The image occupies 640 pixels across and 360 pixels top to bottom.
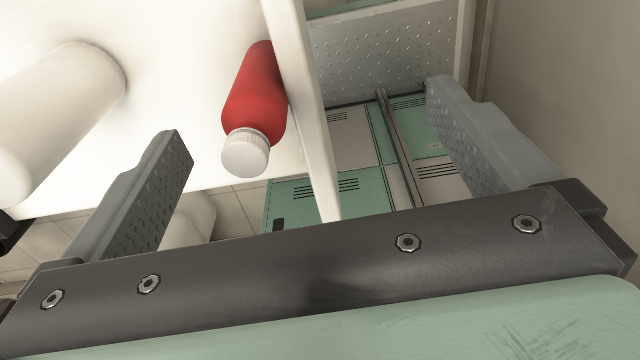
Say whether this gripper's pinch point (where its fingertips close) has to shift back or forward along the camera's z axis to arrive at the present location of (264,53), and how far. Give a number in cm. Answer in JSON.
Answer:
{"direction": "forward", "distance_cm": 4.3}

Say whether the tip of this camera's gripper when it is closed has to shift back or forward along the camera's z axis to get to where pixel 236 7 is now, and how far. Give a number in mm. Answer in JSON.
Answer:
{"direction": "forward", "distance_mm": 51}

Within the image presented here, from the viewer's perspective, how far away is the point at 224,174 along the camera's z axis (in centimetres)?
28.6

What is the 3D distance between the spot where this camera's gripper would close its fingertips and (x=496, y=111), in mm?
78

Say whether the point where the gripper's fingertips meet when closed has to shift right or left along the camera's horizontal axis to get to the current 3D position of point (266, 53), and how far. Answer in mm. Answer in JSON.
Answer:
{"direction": "left", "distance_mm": 23}

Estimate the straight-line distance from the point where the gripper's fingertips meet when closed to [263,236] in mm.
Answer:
90

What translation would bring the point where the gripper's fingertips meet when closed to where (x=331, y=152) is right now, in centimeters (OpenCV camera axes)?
(1.7, 0.5, 9.5)

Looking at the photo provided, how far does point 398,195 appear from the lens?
0.681 metres

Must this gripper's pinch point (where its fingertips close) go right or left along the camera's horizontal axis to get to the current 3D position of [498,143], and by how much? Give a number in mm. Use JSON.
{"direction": "right", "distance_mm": 60}

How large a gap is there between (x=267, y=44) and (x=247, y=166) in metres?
0.100

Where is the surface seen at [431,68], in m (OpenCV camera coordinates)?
(0.325, -0.325, 0.966)

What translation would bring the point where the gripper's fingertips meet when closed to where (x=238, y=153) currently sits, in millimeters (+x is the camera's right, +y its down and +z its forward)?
(-26, 15, -13)

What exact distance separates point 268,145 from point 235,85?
0.043 meters

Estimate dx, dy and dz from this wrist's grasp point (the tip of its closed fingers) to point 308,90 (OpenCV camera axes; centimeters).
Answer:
(0.2, -2.1, 2.3)

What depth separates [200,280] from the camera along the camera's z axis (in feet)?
0.206

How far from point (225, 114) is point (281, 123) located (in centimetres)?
2.7

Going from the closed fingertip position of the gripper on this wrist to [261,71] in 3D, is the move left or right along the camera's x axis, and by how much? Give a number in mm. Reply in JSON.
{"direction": "left", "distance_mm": 22}

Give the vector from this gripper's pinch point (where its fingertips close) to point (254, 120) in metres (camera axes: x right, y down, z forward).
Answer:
(-0.022, -0.001, 0.001)

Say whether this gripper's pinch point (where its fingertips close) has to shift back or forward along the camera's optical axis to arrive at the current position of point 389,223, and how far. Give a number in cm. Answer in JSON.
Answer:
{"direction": "back", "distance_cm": 8.6}

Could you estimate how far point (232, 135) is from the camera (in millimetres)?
140
